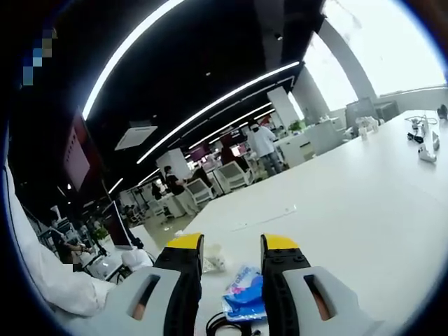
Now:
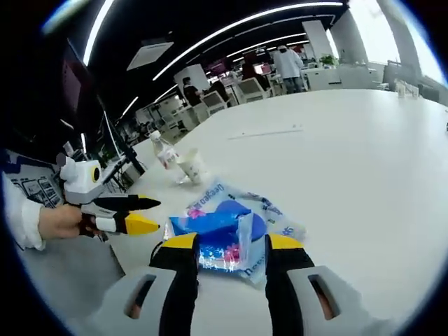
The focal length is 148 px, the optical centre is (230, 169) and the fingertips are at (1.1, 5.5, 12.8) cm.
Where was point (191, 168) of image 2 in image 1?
[218, 260]
